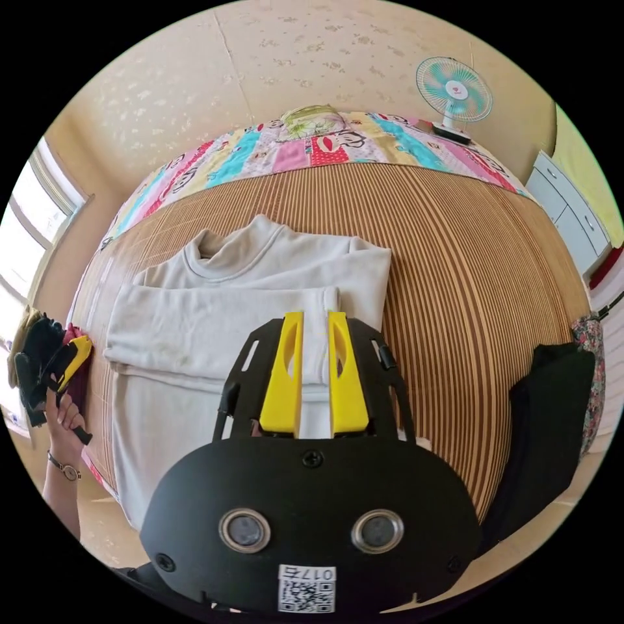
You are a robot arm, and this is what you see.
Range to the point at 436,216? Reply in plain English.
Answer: Approximately 10.6in.
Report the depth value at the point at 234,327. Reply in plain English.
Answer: Maybe 8.9in.
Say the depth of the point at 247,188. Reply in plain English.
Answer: I'd estimate 14.9in.
